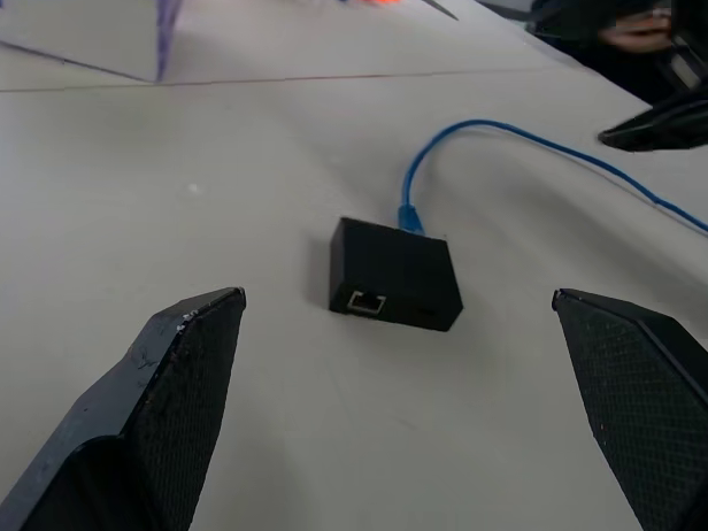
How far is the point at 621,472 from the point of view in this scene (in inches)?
2.96

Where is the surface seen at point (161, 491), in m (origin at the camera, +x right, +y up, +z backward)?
(-0.027, -0.032, -0.063)

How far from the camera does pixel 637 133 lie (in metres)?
0.241

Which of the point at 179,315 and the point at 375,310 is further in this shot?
the point at 375,310

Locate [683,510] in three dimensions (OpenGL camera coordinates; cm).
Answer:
(4.5, -3.3, -6.0)

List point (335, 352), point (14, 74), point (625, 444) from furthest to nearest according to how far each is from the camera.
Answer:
1. point (14, 74)
2. point (335, 352)
3. point (625, 444)

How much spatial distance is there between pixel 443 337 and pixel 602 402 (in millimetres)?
107

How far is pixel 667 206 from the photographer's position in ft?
1.190

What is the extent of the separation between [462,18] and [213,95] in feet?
1.544

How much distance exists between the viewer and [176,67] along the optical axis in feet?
0.931

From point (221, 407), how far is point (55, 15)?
252 mm

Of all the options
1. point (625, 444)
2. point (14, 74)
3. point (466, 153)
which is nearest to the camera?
point (625, 444)

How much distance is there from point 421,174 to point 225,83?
0.137 metres

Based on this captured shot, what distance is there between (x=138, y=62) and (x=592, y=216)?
0.307m

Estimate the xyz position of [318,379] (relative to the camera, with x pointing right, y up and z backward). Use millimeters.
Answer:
(-12, -39, -154)

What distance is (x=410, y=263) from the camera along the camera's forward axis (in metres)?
0.192

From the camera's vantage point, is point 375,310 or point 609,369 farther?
point 375,310

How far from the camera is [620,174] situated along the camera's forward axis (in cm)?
37.6

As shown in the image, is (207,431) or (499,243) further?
(499,243)

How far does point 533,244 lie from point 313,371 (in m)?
0.167

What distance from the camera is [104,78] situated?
25.2cm

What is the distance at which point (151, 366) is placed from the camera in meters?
0.065

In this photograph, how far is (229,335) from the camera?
0.297ft
